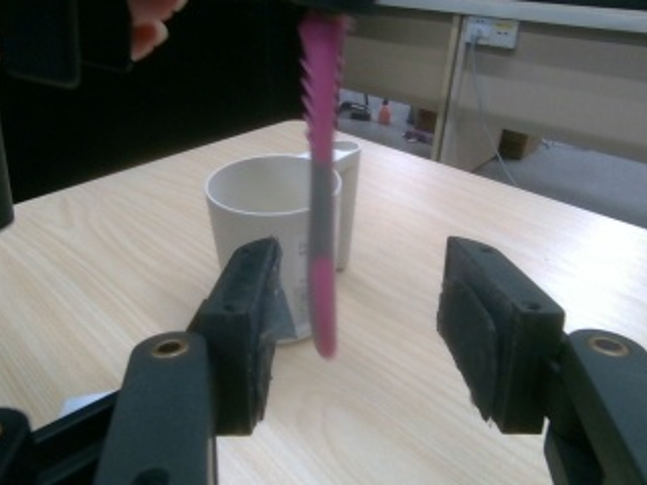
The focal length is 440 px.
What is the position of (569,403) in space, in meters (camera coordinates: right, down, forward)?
(0.038, 0.025, 0.067)

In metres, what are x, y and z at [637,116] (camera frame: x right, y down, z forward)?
(0.941, -0.378, 1.306)

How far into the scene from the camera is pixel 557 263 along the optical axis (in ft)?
1.15

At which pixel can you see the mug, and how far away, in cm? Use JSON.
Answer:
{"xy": [269, 221], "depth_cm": 21.7}

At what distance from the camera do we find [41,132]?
79.5 centimetres

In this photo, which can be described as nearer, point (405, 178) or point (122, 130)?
point (405, 178)

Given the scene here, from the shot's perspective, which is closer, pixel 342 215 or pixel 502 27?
pixel 342 215

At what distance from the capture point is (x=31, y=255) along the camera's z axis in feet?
1.14

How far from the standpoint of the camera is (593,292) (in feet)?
1.05

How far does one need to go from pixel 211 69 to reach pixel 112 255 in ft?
2.62

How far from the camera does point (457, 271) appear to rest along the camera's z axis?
3.75 inches

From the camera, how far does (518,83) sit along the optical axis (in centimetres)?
148.6

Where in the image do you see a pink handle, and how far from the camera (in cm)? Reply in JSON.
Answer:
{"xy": [322, 203], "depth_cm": 13.1}

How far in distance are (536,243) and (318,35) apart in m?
0.33

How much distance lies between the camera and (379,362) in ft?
0.86

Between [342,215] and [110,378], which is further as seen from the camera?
[342,215]

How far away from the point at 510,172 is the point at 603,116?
68.1 cm

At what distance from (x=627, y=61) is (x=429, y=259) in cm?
132.0

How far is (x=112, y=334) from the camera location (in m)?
0.28
